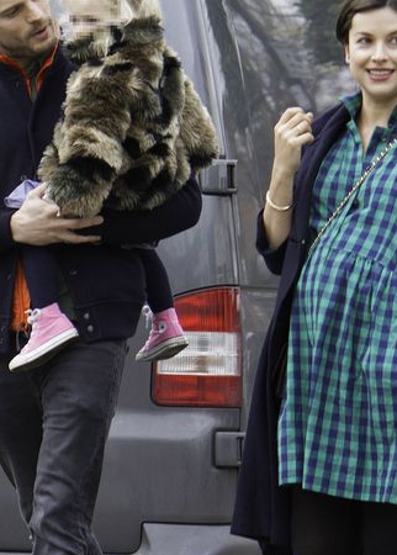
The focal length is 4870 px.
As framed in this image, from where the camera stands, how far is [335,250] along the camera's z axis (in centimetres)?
1054

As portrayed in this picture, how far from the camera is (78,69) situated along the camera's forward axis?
11045 millimetres

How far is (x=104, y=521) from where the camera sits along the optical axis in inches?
487

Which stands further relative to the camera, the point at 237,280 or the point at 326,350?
the point at 237,280

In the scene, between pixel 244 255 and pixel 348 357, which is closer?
pixel 348 357

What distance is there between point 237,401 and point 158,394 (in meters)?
0.20

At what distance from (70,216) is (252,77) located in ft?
8.27

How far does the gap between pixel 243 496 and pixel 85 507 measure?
0.42m

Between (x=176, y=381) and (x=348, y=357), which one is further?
(x=176, y=381)

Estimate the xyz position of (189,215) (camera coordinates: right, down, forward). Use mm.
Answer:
(-21, -143, 11151)

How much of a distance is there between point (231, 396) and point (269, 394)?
167cm

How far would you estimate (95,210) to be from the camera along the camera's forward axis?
35.2ft

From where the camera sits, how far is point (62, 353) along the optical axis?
10905 mm

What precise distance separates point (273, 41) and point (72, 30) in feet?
8.32

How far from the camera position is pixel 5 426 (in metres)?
11.2

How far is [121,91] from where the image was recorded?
1090cm

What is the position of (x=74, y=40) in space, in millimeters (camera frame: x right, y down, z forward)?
(-281, -539, 11062)

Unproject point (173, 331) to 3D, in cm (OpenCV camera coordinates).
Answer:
(-6, 13, 1160)

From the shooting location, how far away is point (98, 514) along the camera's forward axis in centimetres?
1237

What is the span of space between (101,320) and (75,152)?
0.41 metres

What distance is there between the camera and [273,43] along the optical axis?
44.5 ft
